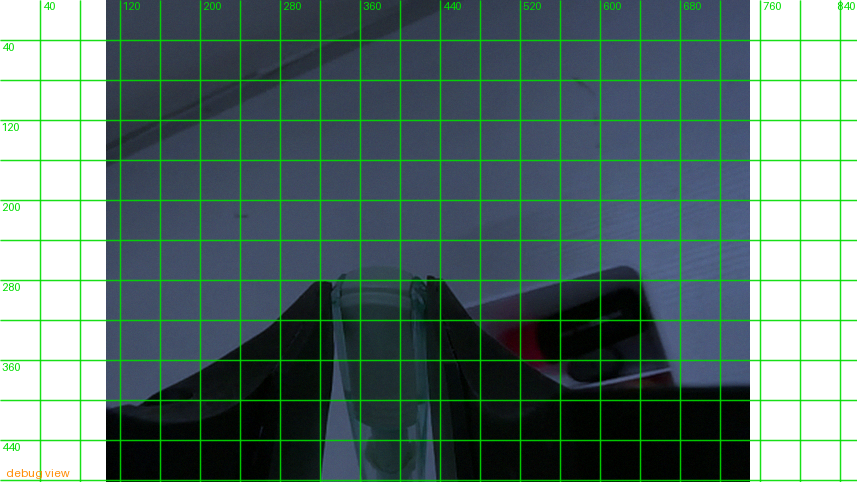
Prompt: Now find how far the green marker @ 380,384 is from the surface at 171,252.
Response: around 43.6cm

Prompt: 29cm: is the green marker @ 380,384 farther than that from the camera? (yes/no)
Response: no

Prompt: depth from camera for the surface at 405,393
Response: around 15.4cm

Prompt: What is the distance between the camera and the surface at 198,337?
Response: around 48.1cm

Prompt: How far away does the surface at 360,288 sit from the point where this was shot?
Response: around 14.1cm

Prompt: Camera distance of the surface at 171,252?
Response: around 51.6cm

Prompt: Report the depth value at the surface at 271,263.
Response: around 47.0cm

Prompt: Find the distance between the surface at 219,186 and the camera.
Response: around 51.3cm

